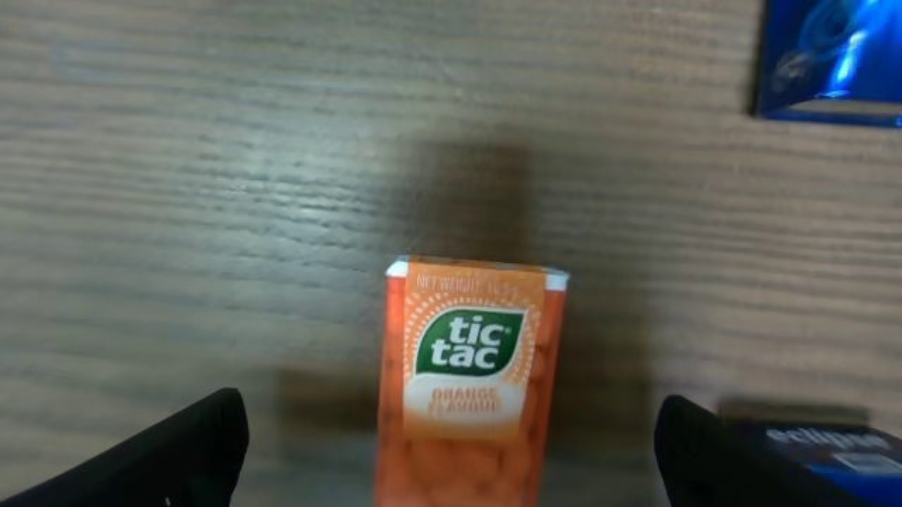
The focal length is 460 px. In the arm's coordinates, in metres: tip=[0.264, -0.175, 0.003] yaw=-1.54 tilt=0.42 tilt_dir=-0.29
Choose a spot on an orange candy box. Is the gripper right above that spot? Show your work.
Orange candy box: at (475, 369)
Going straight down, the gripper lands at: (439, 404)
Gap right in the image ≈ 0.005 m
Gap up in the image ≈ 0.017 m
Image right, in the arm's axes = (cos(yaw), sin(yaw)) = (cos(-1.54), sin(-1.54)) = (0.031, -1.000)
Image up, in the arm's axes = (-sin(yaw), cos(yaw)) = (1.000, 0.031)
Move = gap right × image right + gap up × image up = 0.005 × (0.031, -1.000) + 0.017 × (1.000, 0.031) = (0.017, -0.004) m
New position = tip + move = (0.264, -0.175) + (0.017, -0.004) = (0.281, -0.179) m
Distance to move = √(0.017² + (-0.004)²) = 0.017 m
Lined up (within 0.02 m)? 0.017 < 0.02, so yes
